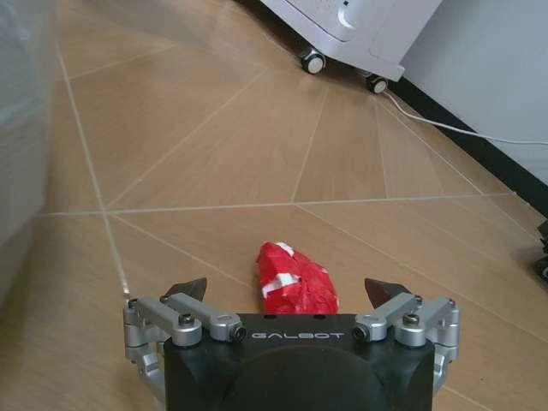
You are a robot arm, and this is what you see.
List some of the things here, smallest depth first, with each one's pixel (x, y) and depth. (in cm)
- crumpled red wrapper: [291, 283], 24.8 cm
- black caster wheel: [541, 266], 55.7 cm
- black caster wheel: [312, 61], 82.1 cm
- white wheeled machine: [373, 37], 82.9 cm
- black caster wheel: [377, 85], 100.5 cm

